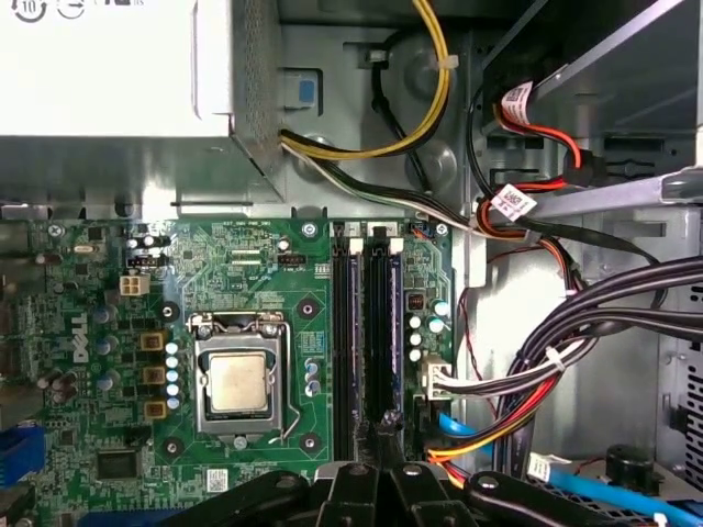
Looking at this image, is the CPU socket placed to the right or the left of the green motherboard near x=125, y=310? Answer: Right
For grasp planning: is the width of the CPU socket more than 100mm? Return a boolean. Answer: False
